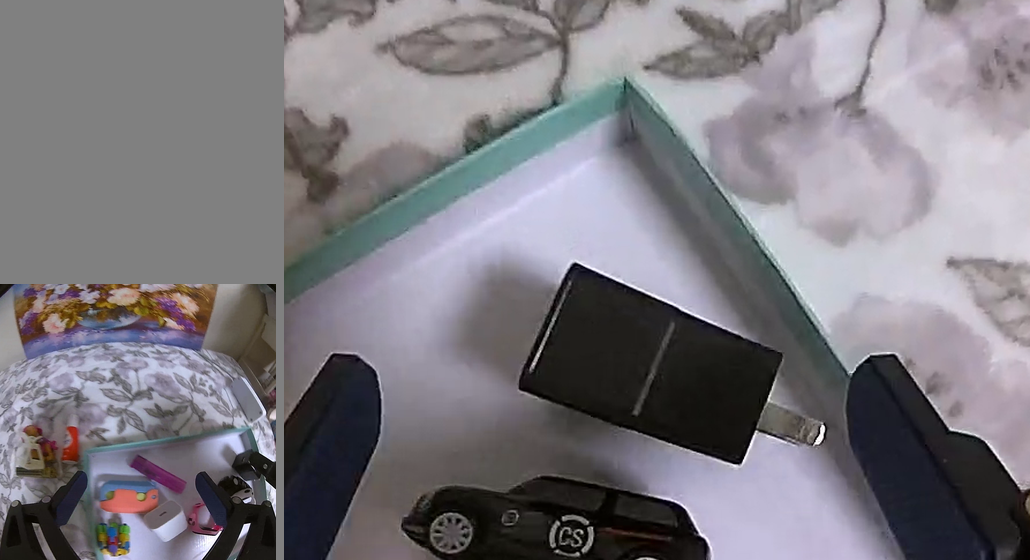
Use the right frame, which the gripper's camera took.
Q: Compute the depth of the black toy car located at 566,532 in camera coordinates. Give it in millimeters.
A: 140 millimeters
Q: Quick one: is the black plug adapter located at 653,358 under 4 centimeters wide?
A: yes
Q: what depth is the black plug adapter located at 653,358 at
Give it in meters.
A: 0.145 meters
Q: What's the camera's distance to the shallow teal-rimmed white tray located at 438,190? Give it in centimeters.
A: 18.3 centimeters
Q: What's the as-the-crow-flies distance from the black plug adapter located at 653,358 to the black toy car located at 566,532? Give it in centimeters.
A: 4.3 centimeters
